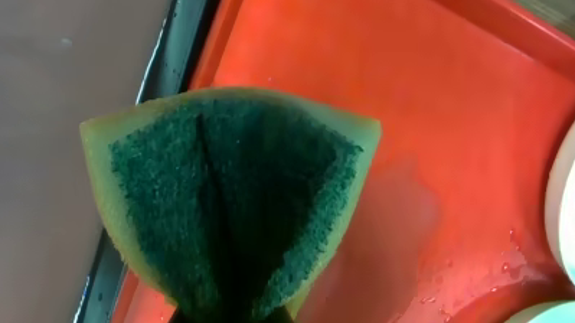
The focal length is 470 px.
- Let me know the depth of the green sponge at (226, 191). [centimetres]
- 8.5 cm
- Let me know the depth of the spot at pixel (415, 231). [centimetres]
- 29.1 cm
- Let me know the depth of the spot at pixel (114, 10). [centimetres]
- 19.6 cm
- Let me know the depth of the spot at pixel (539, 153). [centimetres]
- 32.1 cm
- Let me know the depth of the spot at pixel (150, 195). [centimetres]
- 8.1 cm
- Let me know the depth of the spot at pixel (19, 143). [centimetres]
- 19.0 cm
